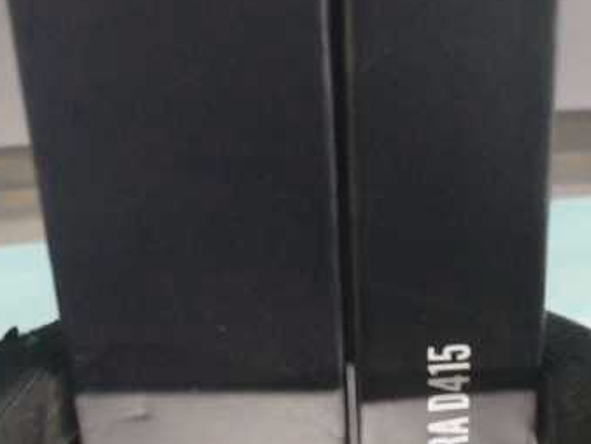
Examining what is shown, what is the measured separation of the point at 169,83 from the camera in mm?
121

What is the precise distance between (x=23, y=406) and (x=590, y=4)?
0.218m

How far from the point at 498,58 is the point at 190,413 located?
5.5 centimetres

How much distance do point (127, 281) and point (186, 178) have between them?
0.047 feet

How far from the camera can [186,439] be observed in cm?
13.6

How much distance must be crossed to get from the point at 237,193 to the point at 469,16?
0.032 metres

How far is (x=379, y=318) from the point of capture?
13.2 centimetres

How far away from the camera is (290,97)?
12.2 centimetres

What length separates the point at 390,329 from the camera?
5.22 inches

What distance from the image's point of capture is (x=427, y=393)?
0.135 metres

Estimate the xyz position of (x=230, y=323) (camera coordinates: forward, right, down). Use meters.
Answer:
(0.131, -0.008, 0.012)

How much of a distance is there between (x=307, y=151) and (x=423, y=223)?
1.6cm

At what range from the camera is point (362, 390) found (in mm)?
135

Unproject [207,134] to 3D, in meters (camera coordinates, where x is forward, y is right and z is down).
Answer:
(0.123, -0.010, -0.010)

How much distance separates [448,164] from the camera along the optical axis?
0.412ft

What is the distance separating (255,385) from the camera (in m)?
0.134

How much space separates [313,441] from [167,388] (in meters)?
0.019

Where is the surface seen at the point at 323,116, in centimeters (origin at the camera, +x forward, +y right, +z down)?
(12.3, 0.3, -1.1)
